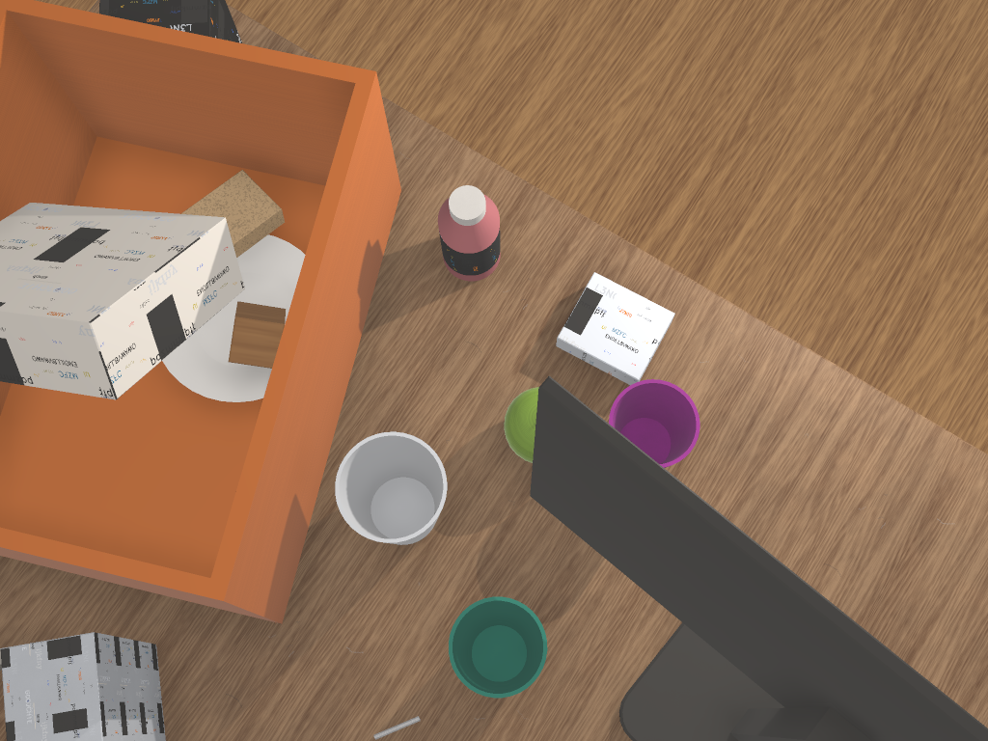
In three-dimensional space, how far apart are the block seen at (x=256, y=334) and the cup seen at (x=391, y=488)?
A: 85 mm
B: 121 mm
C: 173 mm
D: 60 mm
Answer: C
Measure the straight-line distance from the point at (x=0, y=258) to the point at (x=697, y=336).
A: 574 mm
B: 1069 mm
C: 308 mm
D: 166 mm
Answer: A
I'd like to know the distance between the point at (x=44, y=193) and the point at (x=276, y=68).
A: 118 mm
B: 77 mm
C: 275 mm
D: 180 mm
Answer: C
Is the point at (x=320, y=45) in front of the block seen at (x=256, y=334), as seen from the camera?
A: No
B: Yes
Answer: A
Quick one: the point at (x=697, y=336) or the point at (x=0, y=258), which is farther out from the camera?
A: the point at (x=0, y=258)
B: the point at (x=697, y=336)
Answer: B
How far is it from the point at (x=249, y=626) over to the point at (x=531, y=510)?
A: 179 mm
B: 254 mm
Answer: B
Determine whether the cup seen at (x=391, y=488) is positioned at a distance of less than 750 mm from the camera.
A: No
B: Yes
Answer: A
